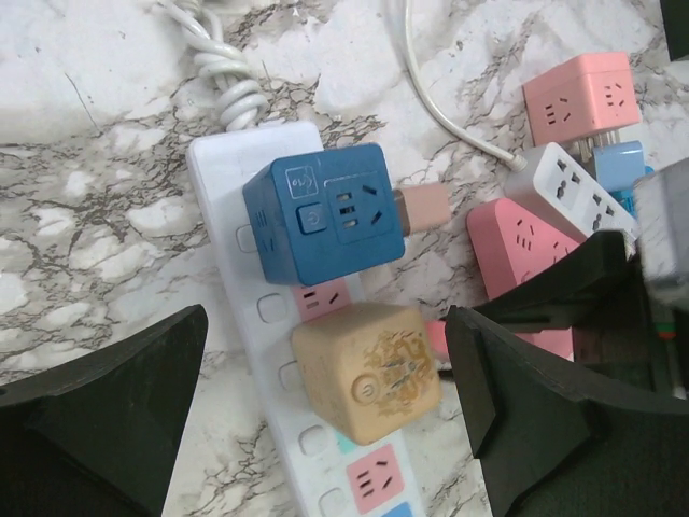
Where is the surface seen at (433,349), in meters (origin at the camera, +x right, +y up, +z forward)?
(0.047, -0.047, 0.231)

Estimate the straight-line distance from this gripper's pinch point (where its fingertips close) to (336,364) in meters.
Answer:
0.06

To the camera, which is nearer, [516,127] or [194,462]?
[194,462]

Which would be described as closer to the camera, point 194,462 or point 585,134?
point 194,462

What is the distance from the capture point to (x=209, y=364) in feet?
0.84

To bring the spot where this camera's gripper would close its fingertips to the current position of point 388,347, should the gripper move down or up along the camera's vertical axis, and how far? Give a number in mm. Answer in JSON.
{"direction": "down", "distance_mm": 22}

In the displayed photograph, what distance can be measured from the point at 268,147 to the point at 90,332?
0.14m

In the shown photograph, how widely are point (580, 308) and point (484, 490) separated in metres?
0.21

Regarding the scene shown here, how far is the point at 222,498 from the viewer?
0.26 meters

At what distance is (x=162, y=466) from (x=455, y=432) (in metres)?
0.27

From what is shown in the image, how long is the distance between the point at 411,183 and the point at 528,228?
0.318 feet

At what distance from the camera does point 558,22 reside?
15.43 inches

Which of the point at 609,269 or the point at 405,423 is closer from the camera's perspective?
the point at 609,269

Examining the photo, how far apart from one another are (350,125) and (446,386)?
210 millimetres

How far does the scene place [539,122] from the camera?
362 millimetres

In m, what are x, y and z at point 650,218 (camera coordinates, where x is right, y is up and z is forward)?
(0.089, 0.013, 0.123)

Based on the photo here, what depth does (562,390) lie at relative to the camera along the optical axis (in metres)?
0.08

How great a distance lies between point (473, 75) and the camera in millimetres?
348

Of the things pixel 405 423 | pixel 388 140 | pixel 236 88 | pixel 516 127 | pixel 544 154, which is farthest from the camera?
pixel 516 127

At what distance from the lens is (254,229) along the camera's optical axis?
235mm

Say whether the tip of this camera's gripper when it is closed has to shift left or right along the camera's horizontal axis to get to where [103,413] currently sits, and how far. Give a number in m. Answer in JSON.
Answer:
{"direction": "left", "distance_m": 0.043}

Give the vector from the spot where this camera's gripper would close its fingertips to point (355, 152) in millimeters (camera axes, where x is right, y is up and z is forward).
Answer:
(10, 72, 53)

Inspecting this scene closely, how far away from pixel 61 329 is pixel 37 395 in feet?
0.61

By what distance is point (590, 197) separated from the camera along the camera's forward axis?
35.7cm

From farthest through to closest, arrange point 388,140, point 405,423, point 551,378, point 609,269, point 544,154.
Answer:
1. point 544,154
2. point 388,140
3. point 405,423
4. point 609,269
5. point 551,378

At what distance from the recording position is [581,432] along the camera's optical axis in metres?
0.07

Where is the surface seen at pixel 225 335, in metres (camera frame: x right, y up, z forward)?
(-0.076, -0.045, 0.262)
